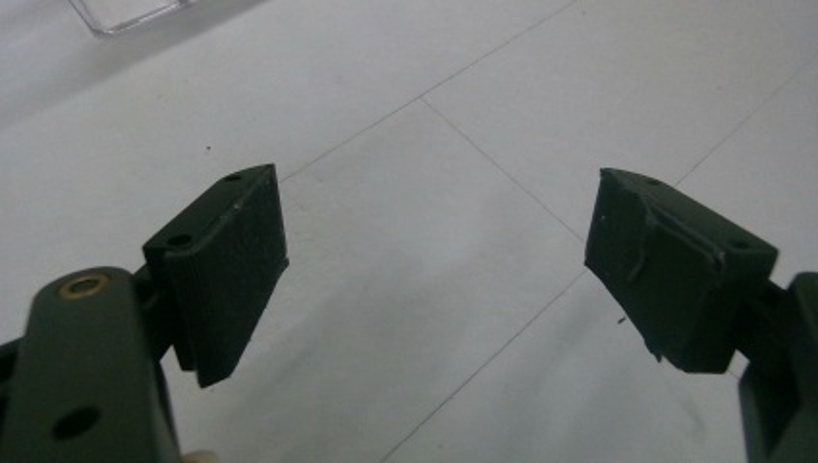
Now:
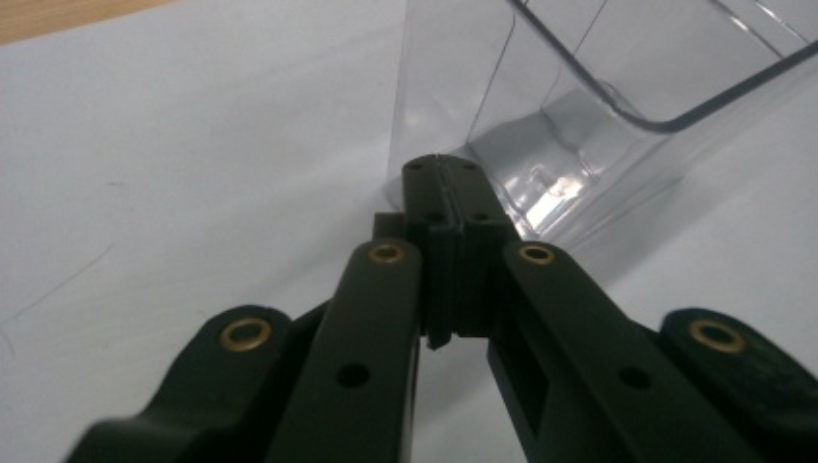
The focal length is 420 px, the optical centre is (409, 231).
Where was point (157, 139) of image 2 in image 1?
out of view
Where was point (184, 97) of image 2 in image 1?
out of view
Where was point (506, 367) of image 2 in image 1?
on the gripper
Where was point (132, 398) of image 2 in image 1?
out of view
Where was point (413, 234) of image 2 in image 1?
on the gripper
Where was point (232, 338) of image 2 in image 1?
on the gripper
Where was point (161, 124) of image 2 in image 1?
out of view
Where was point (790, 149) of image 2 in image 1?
out of view
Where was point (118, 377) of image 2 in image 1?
out of view
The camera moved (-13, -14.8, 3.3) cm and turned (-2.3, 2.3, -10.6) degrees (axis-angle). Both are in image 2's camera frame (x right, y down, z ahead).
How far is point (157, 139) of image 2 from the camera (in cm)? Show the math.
In image 1: out of view, so can't triangulate
Depth by eye ~ 15.9 cm
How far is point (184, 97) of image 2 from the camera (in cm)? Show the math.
In image 1: out of view, so can't triangulate
Depth by eye ~ 16.9 cm
